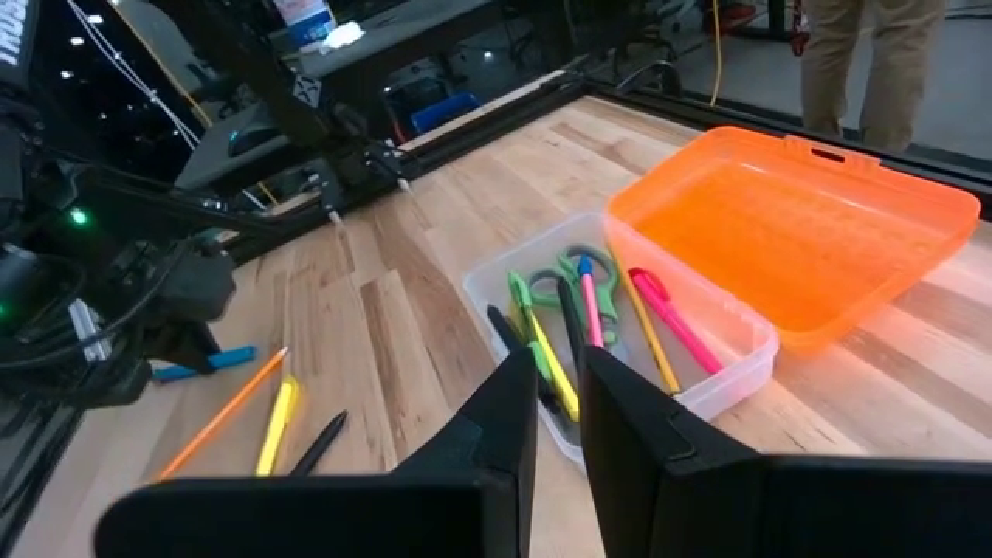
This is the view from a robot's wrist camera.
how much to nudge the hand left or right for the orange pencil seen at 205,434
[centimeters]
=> 26.4 to the left
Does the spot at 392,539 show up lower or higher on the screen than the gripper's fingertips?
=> lower
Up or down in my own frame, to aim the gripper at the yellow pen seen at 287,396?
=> down
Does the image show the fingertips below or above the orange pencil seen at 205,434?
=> above
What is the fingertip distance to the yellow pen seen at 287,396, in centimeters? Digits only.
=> 36.7
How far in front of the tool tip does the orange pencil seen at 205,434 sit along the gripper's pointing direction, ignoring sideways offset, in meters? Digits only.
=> 0.251
